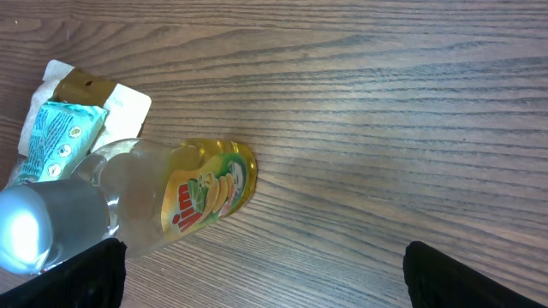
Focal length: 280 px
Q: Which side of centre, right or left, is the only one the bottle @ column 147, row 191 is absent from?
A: Right
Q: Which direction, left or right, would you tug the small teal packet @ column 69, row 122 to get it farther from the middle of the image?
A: Left
